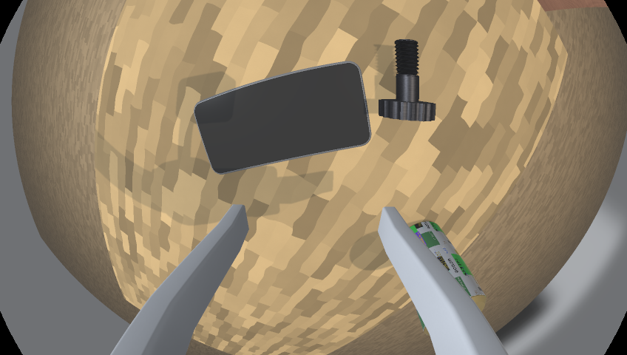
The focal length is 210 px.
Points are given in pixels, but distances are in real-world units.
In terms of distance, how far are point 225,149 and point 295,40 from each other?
0.388 ft

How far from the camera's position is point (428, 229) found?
208mm

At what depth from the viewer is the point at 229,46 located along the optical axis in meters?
0.157

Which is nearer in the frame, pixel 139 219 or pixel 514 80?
pixel 514 80

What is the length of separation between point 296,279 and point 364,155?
192 mm

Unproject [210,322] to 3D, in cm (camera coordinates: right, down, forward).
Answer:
(-22.9, 32.3, 35.5)

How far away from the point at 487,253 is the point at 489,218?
1.437 m

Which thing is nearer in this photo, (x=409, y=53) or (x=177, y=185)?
(x=409, y=53)

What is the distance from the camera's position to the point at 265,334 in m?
0.357

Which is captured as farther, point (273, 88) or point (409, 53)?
point (273, 88)

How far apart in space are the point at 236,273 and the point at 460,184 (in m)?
0.318

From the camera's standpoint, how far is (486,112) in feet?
0.563

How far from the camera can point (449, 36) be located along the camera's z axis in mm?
145

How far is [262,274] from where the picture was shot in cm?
26.9

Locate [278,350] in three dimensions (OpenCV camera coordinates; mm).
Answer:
(-87, 425, 396)

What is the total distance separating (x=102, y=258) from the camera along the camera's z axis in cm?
132.7

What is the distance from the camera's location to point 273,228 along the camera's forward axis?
23.5 centimetres
